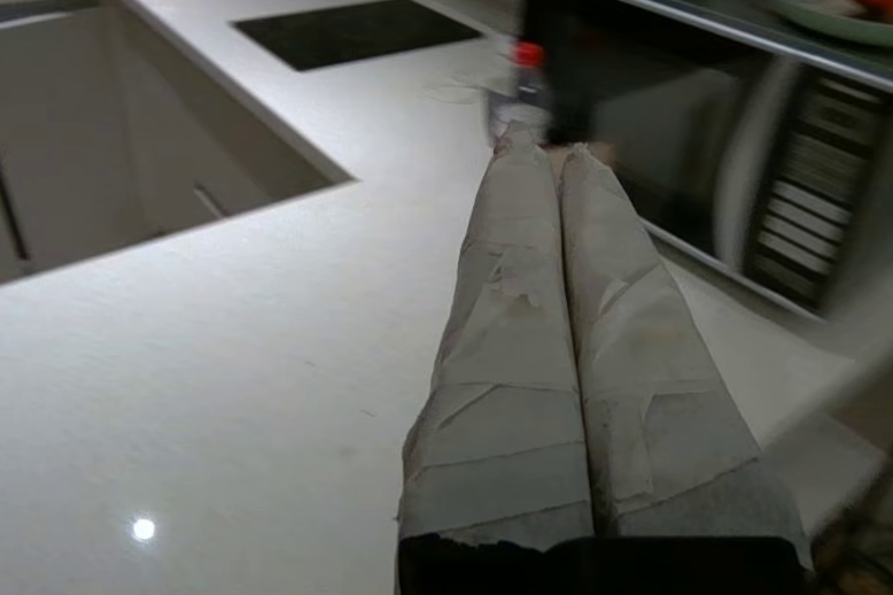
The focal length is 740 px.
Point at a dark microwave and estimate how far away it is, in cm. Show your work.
Pixel: (781, 133)
Edges: (732, 276), (771, 15)
Size in the image = √((771 - 732)² + (276 - 15)²) = 264 px
Physical size ≈ 29.0 cm
Depth = focal length · physical size / size in the image = 740 · 29.0 / 264 = 81.3 cm
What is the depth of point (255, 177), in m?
1.377
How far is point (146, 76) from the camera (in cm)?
170.7
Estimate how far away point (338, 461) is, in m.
0.603
